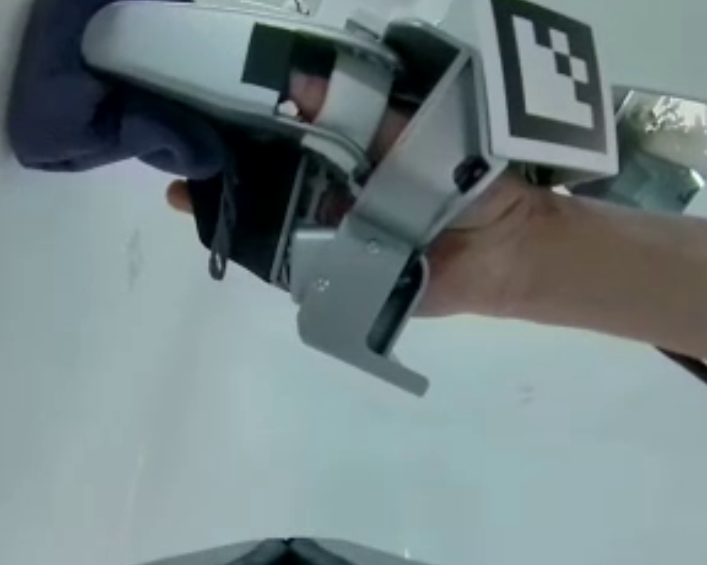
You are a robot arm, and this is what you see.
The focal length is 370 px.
What's the range from the camera to point (477, 286)? Use cm. Digits only. 16.0
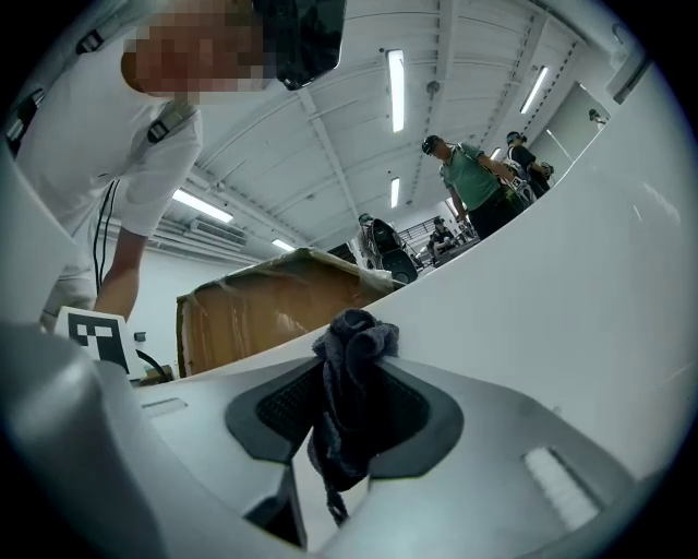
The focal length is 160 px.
What's the range from the camera to point (293, 215)? Use cm. Digits only. 355.4
